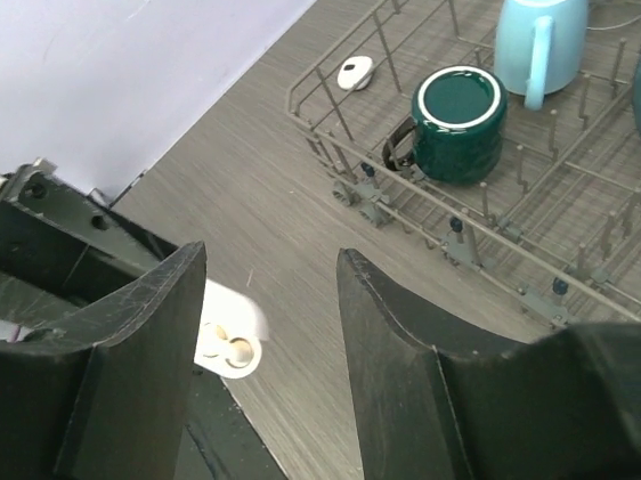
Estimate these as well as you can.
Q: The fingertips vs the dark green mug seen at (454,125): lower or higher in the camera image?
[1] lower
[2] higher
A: [1]
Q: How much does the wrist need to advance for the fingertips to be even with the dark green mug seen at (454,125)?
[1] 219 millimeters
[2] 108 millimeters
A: [1]
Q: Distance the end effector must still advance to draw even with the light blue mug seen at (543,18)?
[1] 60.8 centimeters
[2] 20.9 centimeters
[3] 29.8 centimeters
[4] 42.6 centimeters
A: [3]
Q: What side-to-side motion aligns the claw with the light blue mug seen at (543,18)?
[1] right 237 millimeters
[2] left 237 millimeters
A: [1]
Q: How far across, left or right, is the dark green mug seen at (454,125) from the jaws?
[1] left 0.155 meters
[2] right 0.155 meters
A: [2]
